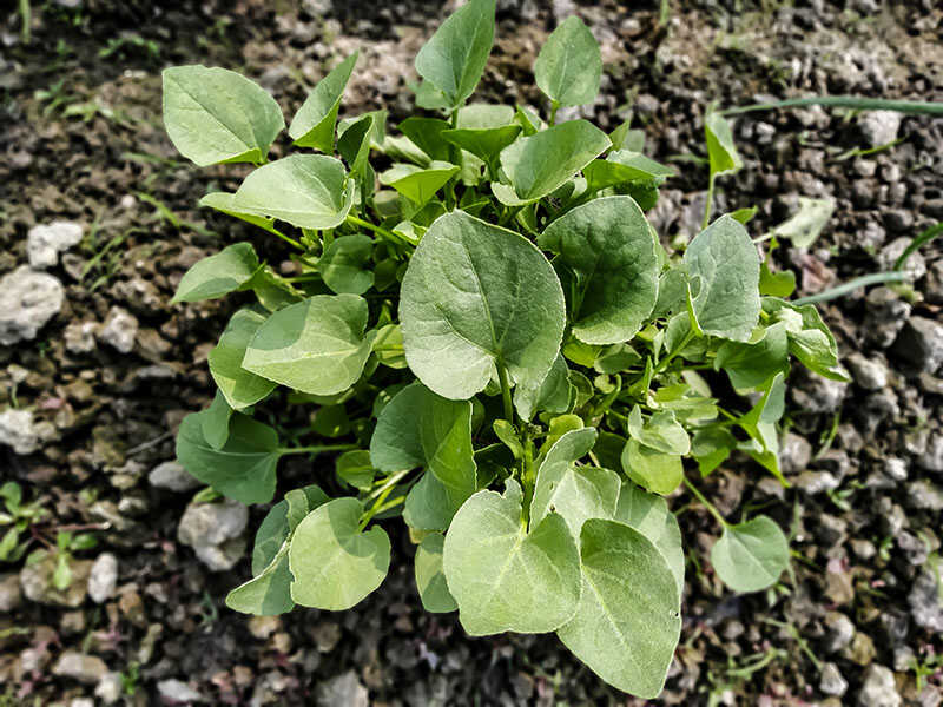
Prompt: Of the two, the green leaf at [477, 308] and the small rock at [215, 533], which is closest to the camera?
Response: the green leaf

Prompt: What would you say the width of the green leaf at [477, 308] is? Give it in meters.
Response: 0.053 m

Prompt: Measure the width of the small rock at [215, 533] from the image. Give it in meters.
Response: 0.031 m

